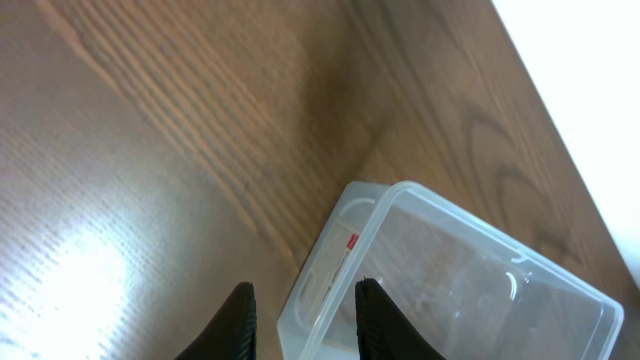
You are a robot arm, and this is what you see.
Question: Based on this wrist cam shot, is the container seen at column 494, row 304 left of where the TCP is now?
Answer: no

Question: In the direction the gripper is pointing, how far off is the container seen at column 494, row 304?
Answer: 22.5 centimeters

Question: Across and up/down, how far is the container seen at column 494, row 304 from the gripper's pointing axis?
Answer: right 21.7 centimeters, down 24.6 centimeters

